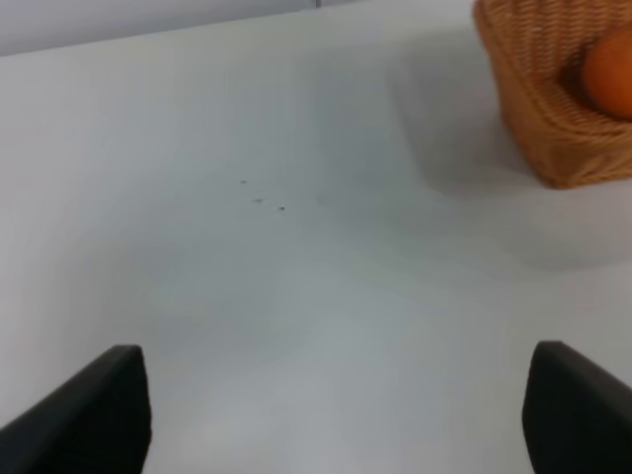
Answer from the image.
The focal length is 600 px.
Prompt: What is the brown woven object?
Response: It is a basket.

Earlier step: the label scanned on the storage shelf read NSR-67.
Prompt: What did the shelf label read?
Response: The shelf label read NSR-67.

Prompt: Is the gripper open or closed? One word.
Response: Open

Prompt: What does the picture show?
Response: A pale tabletop with a brown woven basket holding a round orange object at the upper right, and two dark gripper fingers at the bottom corners.

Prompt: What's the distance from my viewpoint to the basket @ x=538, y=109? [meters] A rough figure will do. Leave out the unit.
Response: 0.42

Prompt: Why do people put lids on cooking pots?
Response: A lid traps heat and steam, so food cooks faster.

